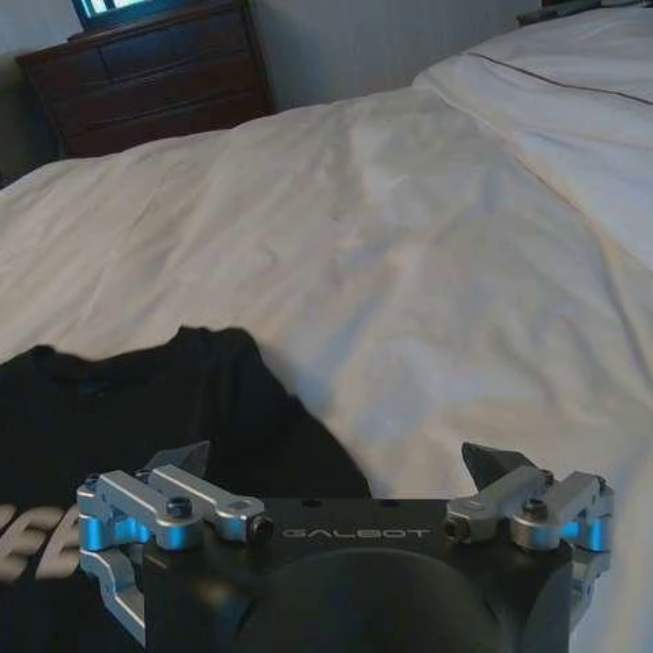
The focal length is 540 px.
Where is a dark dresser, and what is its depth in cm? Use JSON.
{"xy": [177, 74], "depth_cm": 260.6}
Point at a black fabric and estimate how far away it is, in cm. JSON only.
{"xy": [6, 438], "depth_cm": 46.2}
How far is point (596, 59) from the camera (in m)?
0.776
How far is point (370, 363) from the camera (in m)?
0.454
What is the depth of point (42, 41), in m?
2.923
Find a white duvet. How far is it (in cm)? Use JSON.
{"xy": [498, 257], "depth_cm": 53.8}
